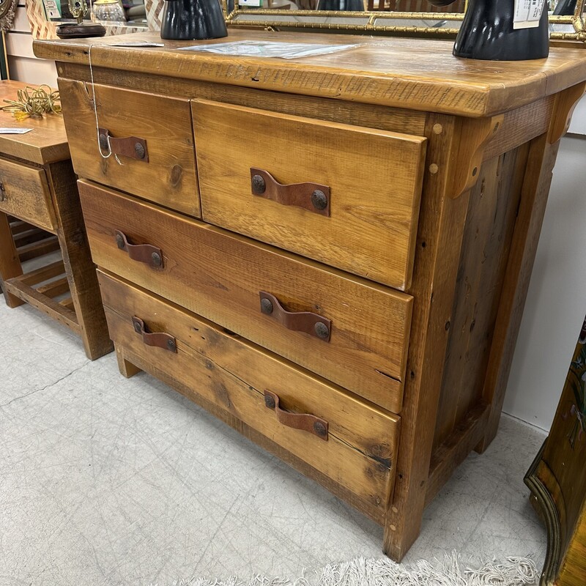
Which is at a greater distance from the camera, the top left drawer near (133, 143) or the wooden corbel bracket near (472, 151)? top left drawer
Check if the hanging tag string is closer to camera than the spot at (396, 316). no
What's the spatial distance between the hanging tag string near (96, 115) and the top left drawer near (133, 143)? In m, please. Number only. 0.16
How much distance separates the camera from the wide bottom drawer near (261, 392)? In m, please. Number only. 1.95
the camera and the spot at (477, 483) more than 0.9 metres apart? yes
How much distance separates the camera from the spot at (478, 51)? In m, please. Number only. 1.61
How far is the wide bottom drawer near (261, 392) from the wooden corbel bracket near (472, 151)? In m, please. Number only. 0.80
